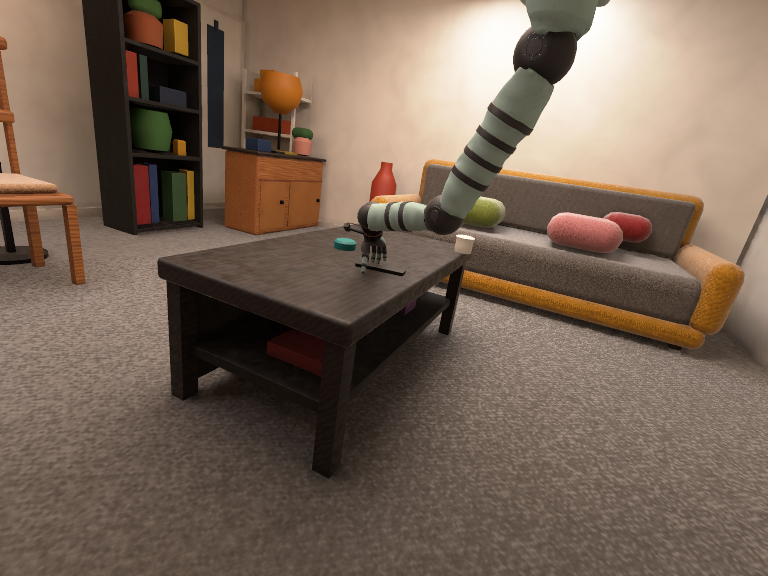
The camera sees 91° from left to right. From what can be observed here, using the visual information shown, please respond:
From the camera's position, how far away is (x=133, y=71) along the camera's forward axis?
9.337 feet

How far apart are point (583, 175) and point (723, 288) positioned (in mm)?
1515

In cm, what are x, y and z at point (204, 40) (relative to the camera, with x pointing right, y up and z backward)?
(-189.8, 261.7, -400.2)

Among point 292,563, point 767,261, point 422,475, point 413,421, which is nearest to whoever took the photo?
point 292,563

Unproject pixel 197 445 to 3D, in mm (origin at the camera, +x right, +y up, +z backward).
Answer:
(-557, -470, -1130)

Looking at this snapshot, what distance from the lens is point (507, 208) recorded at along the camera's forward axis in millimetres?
3287

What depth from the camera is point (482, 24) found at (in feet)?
11.048

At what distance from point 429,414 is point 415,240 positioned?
923 mm

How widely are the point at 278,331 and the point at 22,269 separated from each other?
182.7cm

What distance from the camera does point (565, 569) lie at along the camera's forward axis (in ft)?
3.044

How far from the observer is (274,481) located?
3.441ft

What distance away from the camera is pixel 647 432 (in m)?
1.520

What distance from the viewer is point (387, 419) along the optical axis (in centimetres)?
136.7

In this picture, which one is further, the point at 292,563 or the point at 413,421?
the point at 413,421

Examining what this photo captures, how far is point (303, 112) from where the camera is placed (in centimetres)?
434.7

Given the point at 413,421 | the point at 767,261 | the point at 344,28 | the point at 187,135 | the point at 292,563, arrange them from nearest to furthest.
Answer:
the point at 292,563
the point at 413,421
the point at 767,261
the point at 187,135
the point at 344,28

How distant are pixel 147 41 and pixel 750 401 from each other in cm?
450.0

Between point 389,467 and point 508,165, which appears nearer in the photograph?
point 389,467

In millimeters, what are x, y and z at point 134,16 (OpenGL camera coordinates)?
(-1851, 2014, -2808)

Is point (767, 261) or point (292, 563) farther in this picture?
point (767, 261)

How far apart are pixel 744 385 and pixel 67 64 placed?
522.8 centimetres

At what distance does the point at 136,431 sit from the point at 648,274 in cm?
275.5

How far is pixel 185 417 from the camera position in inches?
48.53
